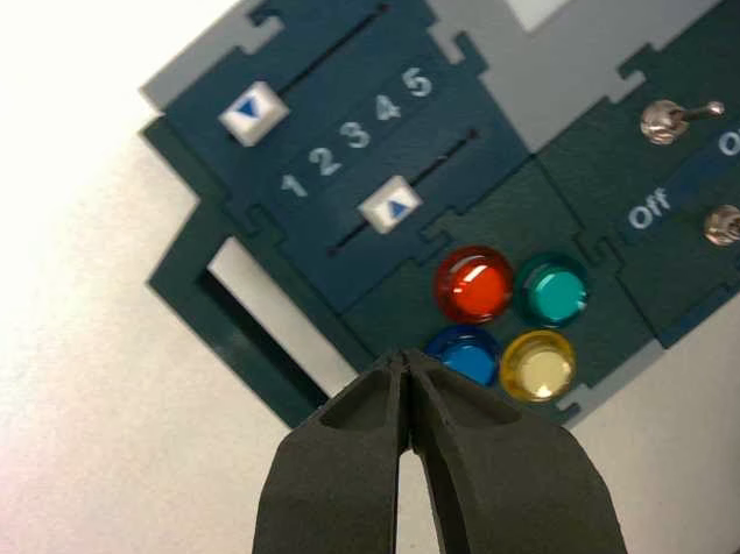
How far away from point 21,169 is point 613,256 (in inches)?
10.97

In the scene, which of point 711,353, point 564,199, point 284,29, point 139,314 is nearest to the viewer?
point 284,29

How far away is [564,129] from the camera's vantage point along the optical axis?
19.0 centimetres

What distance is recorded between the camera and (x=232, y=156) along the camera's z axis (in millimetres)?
180

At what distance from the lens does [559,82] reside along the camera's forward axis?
0.186 m

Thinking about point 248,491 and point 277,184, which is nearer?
point 277,184

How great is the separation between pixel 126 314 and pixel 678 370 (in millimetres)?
335

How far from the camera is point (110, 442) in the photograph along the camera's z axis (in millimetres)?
285

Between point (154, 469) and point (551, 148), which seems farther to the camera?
point (154, 469)

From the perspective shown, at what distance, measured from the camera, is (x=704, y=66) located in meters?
0.190

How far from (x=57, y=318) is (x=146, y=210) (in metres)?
0.076

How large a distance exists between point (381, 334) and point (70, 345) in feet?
0.592

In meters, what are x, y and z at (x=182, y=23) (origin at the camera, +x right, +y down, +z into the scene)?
(-0.090, -0.123, 0.242)

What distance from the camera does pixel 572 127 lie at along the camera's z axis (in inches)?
7.48

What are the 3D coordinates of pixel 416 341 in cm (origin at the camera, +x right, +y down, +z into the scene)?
(1.9, 2.6, 20.3)

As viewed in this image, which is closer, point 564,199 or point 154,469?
point 564,199

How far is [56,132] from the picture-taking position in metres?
0.246

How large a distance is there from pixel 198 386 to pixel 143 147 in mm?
133

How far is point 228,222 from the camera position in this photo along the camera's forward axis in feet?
0.609

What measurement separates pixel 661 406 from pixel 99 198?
35.7cm

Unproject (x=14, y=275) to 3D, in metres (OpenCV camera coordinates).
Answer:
(-0.184, -0.001, 0.259)

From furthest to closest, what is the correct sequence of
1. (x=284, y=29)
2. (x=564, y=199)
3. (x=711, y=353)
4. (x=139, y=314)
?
1. (x=711, y=353)
2. (x=139, y=314)
3. (x=564, y=199)
4. (x=284, y=29)

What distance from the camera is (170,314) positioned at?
0.273 m
